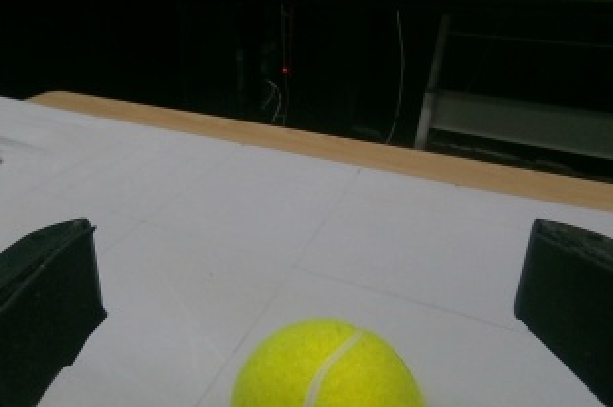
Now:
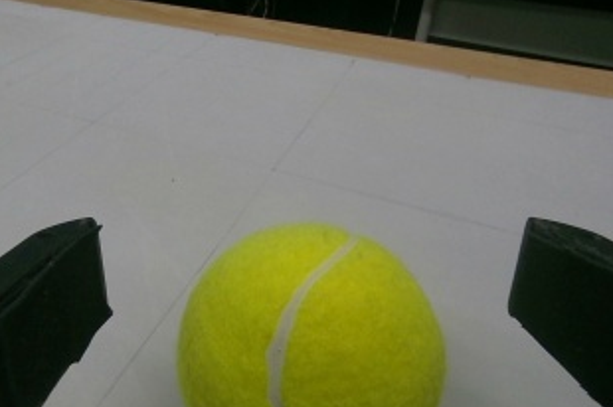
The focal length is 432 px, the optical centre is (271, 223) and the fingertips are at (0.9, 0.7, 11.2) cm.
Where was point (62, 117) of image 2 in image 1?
[117, 216]
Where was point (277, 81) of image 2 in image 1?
[295, 188]
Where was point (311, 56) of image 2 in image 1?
[323, 166]
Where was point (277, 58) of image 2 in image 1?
[295, 167]
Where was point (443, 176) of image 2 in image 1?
[437, 275]
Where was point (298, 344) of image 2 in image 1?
[322, 405]
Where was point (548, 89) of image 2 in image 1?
[525, 198]
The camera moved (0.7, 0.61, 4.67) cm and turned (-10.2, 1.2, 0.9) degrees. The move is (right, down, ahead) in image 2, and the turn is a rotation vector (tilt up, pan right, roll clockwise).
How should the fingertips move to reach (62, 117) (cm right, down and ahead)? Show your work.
Same point in image 1: (117, 216)
Lens distortion: small
Without the rotation = (117, 216) rotated by (10.2, -1.2, -0.9) degrees = (103, 140)
Disparity in x = 103 − 62 = 41 px
Pixels from centre = 103 − 271 = -168 px
Depth = (focal length × move right − pixels from centre × move ahead) ÷ disparity = (432 × 0.7 − (-168) × 4.67) ÷ 41 = (302.4 − (-784.56)) ÷ 41 = 1086.96 ÷ 41 = 26.5 cm
Right of the camera = (x − centre x) × depth ÷ focal length = (62 − 271) × 26.5 ÷ 432 = -12.8 cm
Down from the camera = (y − centre y) × depth ÷ focal length = (117 − 223) × 26.5 ÷ 432 = -6.5 cm
From the fingertips = (right, down, depth) − fingertips = (-12.8, -6.5, 26.5) − (0.9, 0.7, 11.2) = (-13.7, -7.2, 15.3) cm
Between the fingers? no
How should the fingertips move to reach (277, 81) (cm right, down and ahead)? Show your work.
Same point in image 1: (295, 188)
Lens distortion: small
Without the rotation = (295, 188) rotated by (10.2, -1.2, -0.9) degrees = (285, 108)
Disparity in y = 108 − 81 = 27 px
Pixels from centre = 108 − 223 = -115 px
Depth = (focal length × move down − pixels from centre × move ahead) ÷ disparity = (432 × 0.61 − (-115) × 4.67) ÷ 27 = (263.52 − (-537.05)) ÷ 27 = 800.57 ÷ 27 = 29.7 cm
Right of the camera = (x − centre x) × depth ÷ focal length = (277 − 271) × 29.7 ÷ 432 = 0.4 cm
Down from the camera = (y − centre y) × depth ÷ focal length = (81 − 223) × 29.7 ÷ 432 = -9.8 cm
From the fingertips = (right, down, depth) − fingertips = (0.4, -9.8, 29.7) − (0.9, 0.7, 11.2) = (-0.5, -10.5, 18.5) cm
Between the fingers? no
